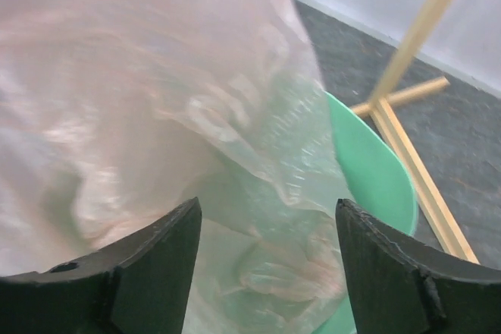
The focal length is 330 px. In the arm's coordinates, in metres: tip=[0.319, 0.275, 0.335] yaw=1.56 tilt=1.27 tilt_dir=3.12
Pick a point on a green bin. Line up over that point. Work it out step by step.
Green bin: at (378, 181)
Spot straight below the gripper: (263, 270)
Error right in the image ≈ 0.086 m
Error up in the image ≈ 0.045 m
Image right, in the arm's axes = (cos(yaw), sin(yaw)) = (cos(1.56), sin(1.56)) = (0.011, 1.000)
Image up, in the arm's axes = (-sin(yaw), cos(yaw)) = (-1.000, 0.011)
Move = error right × image right + error up × image up = 0.086 × (0.011, 1.000) + 0.045 × (-1.000, 0.011) = (-0.044, 0.086) m
New position = tip + move = (0.319, 0.275) + (-0.044, 0.086) = (0.275, 0.361) m
Distance to move = √((-0.044)² + 0.086²) = 0.097 m
Lined up before the move (within 0.02 m)? 0.097 ≥ 0.02, so no
